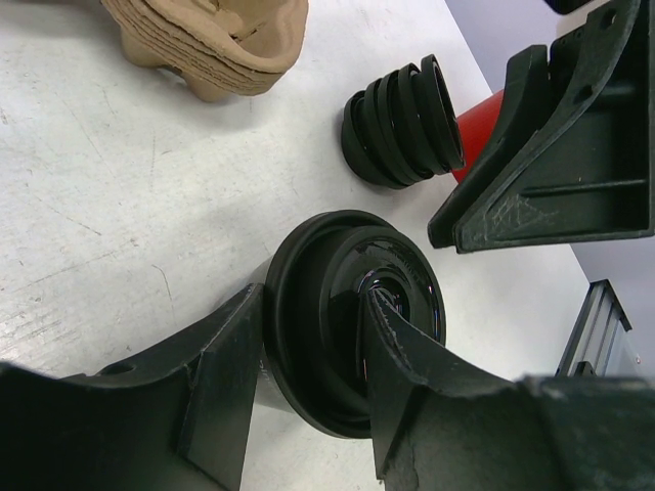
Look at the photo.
Prompt: Now determine: the spot at pixel 134,67 or the spot at pixel 346,268, which is farther from the camera? Reply in plain English.
Response: Given the spot at pixel 134,67 and the spot at pixel 346,268, the farther one from the lens is the spot at pixel 134,67.

Prompt: What's the z-distance of the spot at pixel 198,228 from the camera (centimetres)? Reply in plain English.
Response: The spot at pixel 198,228 lies at roughly 23.2 centimetres from the camera.

Prompt: If I'm looking through this camera, how far away is the spot at pixel 512,236 (centimetres)? Reply in plain English.
Response: The spot at pixel 512,236 has a depth from the camera of 17.6 centimetres.

Prompt: Tell me the distance between the spot at pixel 134,67 and the spot at pixel 459,313. Use centimetres. Reply in plain English.
Response: The segment joining the spot at pixel 134,67 and the spot at pixel 459,313 has a length of 31.8 centimetres.

Prompt: please estimate depth for the spot at pixel 459,313
Use centimetres. Reply in plain English.
Response: In this image, the depth of the spot at pixel 459,313 is roughly 36.9 centimetres.

